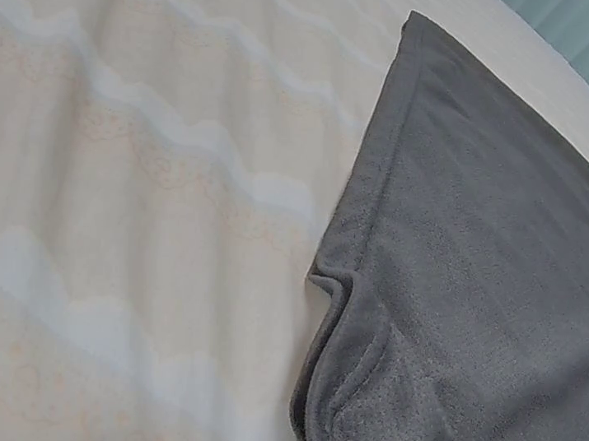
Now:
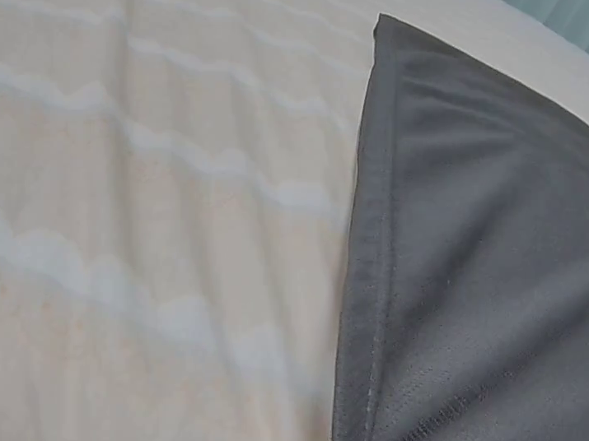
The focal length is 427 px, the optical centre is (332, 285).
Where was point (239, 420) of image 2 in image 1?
out of view
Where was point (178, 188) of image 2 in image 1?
[133, 155]
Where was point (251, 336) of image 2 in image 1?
[178, 363]
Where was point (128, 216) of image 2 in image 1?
[61, 180]
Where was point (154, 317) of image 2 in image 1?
[61, 318]
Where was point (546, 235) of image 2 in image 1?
[541, 291]
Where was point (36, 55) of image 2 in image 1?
out of view
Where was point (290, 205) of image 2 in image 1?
[263, 202]
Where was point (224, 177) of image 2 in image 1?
[193, 152]
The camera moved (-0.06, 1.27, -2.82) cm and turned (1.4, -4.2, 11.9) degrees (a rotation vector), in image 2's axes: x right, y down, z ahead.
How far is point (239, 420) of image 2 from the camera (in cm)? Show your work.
Same point in image 1: out of view, so can't triangulate
Depth ≈ 11.7 cm
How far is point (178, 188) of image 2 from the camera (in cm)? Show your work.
Same point in image 1: (133, 155)
Lens distortion: too large to triangulate
Depth ≈ 15.6 cm
